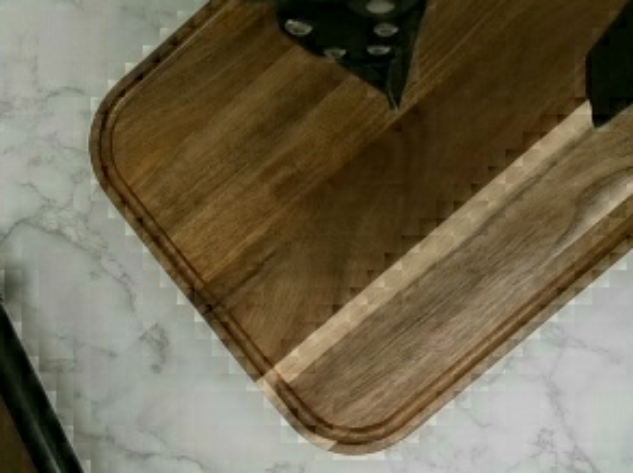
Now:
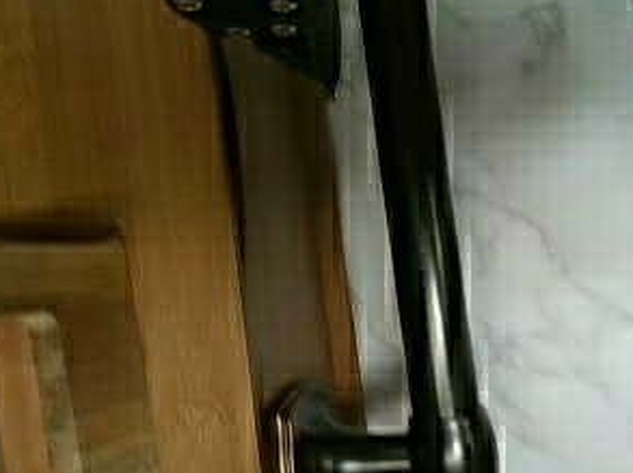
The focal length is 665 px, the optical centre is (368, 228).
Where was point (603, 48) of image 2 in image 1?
[193, 344]
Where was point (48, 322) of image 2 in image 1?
out of view
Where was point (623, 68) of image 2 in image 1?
[207, 351]
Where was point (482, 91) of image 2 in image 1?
[136, 392]
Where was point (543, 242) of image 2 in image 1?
[201, 469]
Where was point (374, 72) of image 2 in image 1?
[28, 447]
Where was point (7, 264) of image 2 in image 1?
out of view
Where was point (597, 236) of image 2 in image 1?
[228, 453]
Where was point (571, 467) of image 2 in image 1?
out of view
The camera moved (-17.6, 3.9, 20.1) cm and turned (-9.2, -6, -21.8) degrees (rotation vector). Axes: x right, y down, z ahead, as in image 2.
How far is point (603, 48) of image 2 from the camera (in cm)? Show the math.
Same point in image 1: (193, 344)
Lens distortion: small
Corrected for the turn = (193, 344) rotated by (9.2, 6, 21.8) degrees = (256, 179)
Parallax in x = 256 - 603 = -347 px
Pixels from centre = 256 - 368 = -112 px
Depth = (focal length * move right - pixels from centre * move ahead) / parallax = (665 * (-17.6) - (-112) * 20.1) / (-347) = (-11704 - (-2251.2)) / (-347) = -9452.8 / (-347) = 27.2 cm
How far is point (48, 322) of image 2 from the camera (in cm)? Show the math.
Same point in image 1: out of view, so can't triangulate
Estimated depth ≈ 14.2 cm
